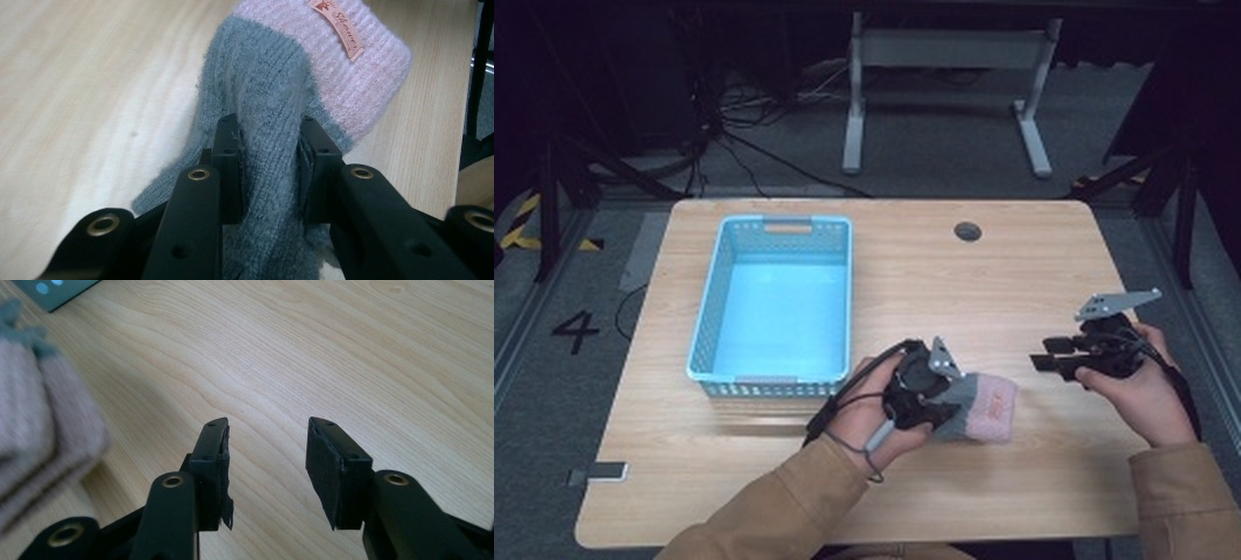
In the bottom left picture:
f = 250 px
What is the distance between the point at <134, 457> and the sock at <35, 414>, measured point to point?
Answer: They're about 9cm apart.
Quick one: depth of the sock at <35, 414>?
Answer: I'd say 10cm.
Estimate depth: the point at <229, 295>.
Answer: 24cm or so.
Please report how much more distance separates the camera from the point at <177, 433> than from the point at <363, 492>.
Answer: Roughly 12cm farther from the camera.
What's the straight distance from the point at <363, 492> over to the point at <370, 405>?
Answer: Estimated: 13cm.
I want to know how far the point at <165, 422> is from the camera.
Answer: It's about 19cm away.
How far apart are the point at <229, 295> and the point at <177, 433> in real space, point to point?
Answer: Somewhere around 14cm.
